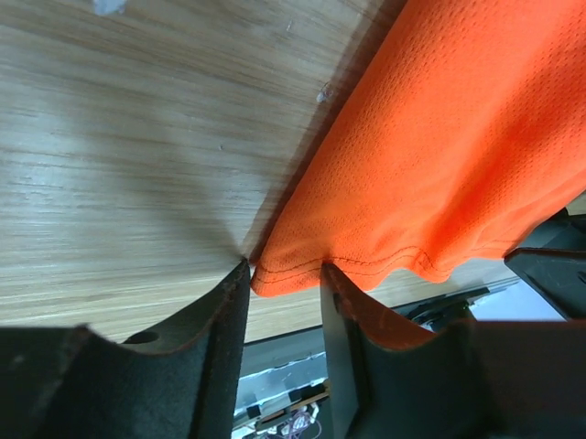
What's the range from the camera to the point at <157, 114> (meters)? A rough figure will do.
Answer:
0.07 m
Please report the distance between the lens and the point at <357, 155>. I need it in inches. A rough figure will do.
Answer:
4 in
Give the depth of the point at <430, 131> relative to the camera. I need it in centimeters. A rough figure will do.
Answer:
10 cm
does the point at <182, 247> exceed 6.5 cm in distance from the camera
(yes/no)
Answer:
Yes
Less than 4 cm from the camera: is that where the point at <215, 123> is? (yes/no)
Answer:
No
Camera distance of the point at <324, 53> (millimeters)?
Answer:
73 mm
